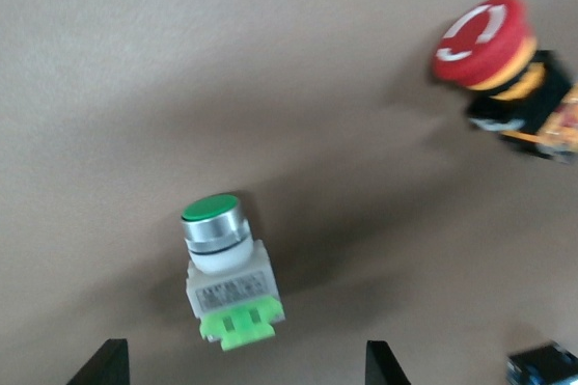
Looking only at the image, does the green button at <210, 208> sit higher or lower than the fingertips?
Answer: The green button at <210, 208> is higher in the image.
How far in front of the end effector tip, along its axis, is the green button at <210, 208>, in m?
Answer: Roughly 0.013 m ahead of the tips.
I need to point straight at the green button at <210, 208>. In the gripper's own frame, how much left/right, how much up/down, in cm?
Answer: Move the gripper 1.7 cm left and 5.7 cm up.
